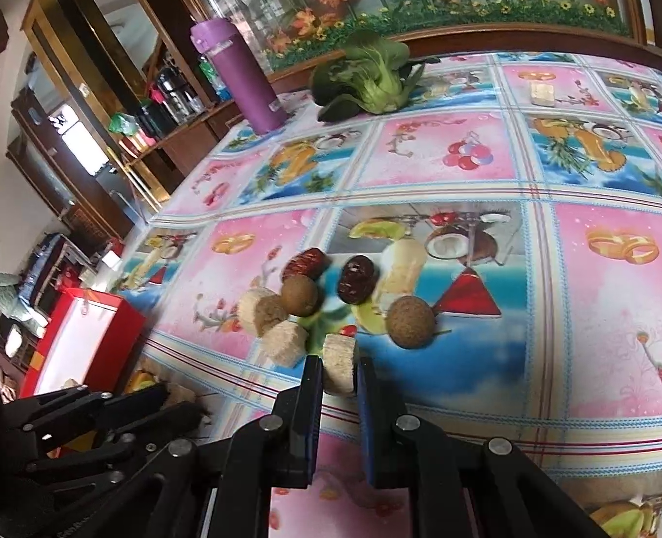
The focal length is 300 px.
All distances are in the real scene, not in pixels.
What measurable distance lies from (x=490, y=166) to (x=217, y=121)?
1.41 meters

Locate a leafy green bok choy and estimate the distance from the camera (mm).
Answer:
(367,81), 279 mm

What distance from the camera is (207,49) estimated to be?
32.8 centimetres

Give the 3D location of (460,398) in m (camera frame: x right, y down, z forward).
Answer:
(0.053, 0.052, 0.106)

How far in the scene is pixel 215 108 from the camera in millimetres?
1234

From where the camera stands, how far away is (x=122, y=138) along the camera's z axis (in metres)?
1.46

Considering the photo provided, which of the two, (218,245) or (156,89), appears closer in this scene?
(218,245)

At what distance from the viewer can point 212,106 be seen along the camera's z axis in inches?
50.11

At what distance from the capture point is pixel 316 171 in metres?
0.28

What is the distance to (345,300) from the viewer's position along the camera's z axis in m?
0.15

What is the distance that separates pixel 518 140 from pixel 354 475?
0.840 ft

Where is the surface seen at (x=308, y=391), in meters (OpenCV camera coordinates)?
(-0.007, 0.039, 0.091)

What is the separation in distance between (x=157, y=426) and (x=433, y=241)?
18.2cm

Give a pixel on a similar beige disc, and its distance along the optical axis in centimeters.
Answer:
[285, 342], 14.3 centimeters

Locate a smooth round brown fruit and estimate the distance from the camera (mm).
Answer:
[299,295], 158 mm

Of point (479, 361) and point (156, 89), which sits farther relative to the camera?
point (156, 89)

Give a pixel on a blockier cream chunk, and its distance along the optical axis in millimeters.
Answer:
(260, 311), 152 millimeters

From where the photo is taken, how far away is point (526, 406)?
3.59 inches

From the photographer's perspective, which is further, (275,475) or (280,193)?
(280,193)

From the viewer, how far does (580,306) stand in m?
0.10

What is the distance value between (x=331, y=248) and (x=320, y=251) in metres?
0.02

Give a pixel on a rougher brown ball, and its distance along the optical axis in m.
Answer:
(411, 323), 0.120 m

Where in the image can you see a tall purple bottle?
(240, 81)
